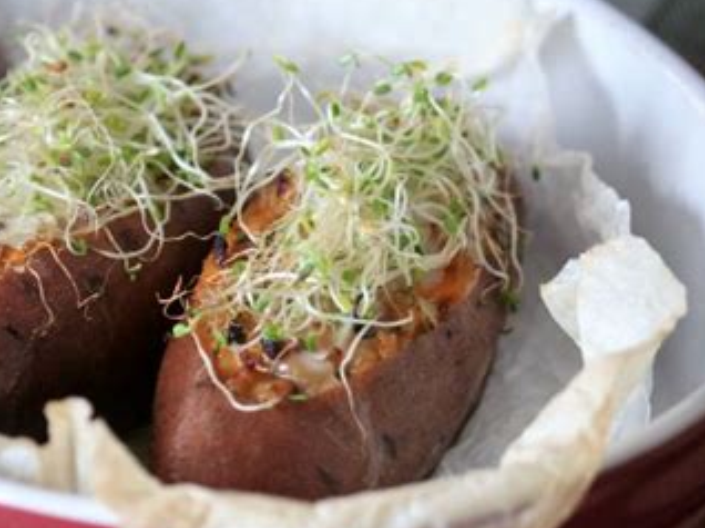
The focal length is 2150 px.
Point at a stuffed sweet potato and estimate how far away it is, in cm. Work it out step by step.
Position in the image: (344, 300)
Opposite edges: (238, 486), (468, 92)
Size in the image = √((468 − 238)² + (486 − 92)²) = 456 px
True size ≈ 10.5 cm
Distance from the camera = focal length × true size / size in the image = 2150 × 10.5 / 456 = 49.5 cm
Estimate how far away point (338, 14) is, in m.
0.622
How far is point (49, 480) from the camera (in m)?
0.422
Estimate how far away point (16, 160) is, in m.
0.523
